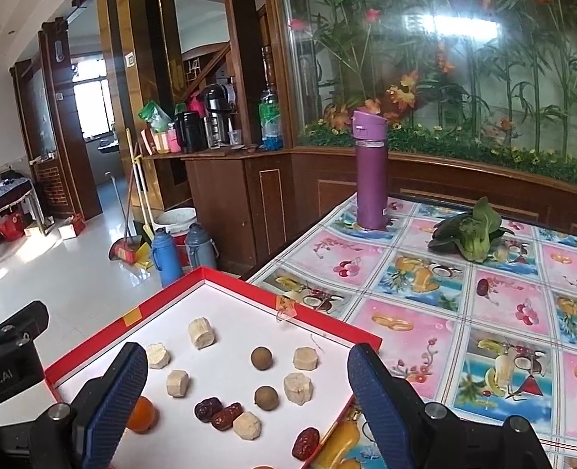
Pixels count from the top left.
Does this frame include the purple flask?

yep

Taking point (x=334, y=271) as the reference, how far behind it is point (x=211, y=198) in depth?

approx. 124.6 centimeters

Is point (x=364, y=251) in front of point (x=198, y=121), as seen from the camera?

yep

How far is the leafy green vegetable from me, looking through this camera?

approx. 44.4 centimeters

